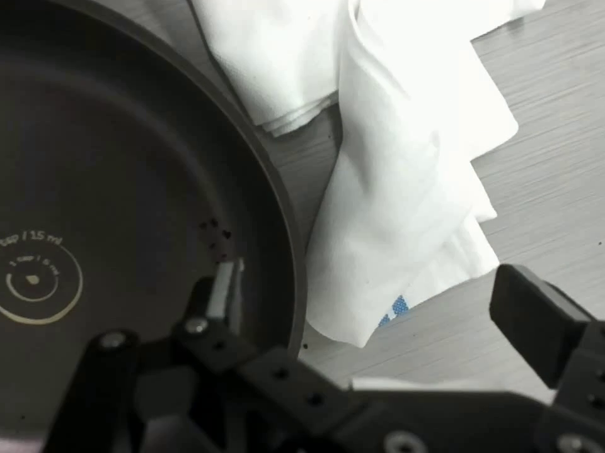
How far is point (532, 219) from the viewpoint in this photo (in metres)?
0.339

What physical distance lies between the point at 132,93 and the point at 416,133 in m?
0.159

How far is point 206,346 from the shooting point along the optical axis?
10.5 cm

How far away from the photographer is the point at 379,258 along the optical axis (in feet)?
0.970

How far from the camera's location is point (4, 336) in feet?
0.934

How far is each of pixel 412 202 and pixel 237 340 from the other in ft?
0.636

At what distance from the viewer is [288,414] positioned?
3.20 inches

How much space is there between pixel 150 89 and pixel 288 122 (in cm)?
7.8

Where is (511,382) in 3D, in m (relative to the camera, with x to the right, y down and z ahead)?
(0.167, 0.126, 0.381)

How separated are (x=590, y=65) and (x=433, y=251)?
6.25 inches

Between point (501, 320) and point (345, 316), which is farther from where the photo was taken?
point (345, 316)

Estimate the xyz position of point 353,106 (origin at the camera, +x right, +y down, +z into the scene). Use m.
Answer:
(0.029, -0.068, 0.263)

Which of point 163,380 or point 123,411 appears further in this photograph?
point 163,380

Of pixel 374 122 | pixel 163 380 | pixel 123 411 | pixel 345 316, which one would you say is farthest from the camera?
pixel 345 316

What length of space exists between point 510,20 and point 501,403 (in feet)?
0.882

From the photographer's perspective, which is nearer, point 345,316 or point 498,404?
point 498,404

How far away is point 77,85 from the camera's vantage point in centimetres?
24.8

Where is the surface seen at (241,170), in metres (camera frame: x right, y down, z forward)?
(-0.034, -0.031, 0.253)

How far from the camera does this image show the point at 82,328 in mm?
293

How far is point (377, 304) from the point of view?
306 millimetres

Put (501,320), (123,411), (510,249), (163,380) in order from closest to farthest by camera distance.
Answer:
(123,411)
(163,380)
(501,320)
(510,249)

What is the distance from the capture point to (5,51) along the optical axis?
23.4 cm

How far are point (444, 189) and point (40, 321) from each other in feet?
0.873
